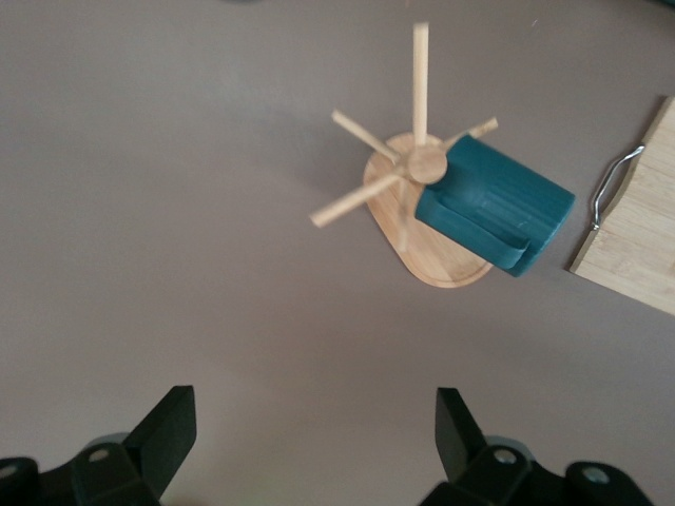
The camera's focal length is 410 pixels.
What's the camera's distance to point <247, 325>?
60.5 centimeters
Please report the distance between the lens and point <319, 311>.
59.2 centimeters
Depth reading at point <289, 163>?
55.0 centimeters
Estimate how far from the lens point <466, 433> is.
11.8 centimeters
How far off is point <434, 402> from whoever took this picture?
60.9 centimeters
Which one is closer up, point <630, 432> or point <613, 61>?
point <613, 61>
